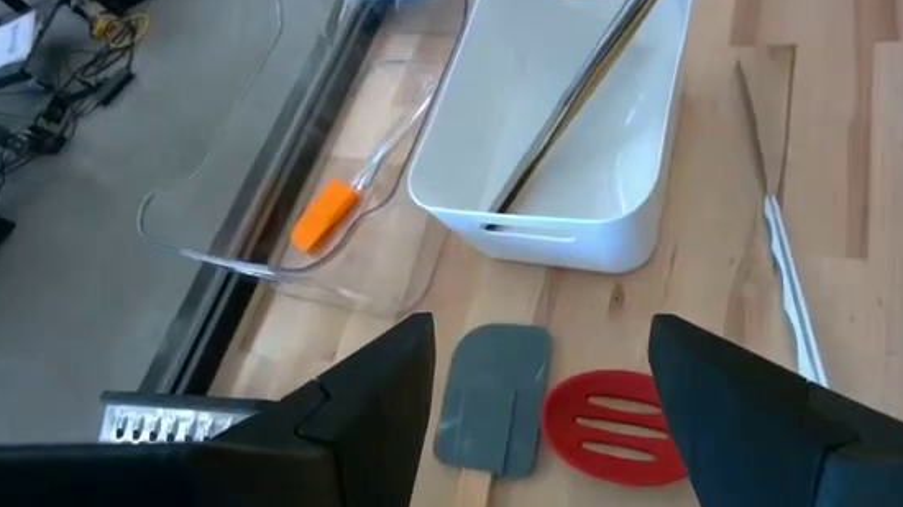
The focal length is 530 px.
What is the projected distance from the fingertips to the orange-tipped brush at x=327, y=215 along the approach direction?
Answer: Roughly 0.297 m.
Could you work out how far sideways the hand has to go to line up with the orange-tipped brush at x=327, y=215?
Answer: Left 0.141 m.
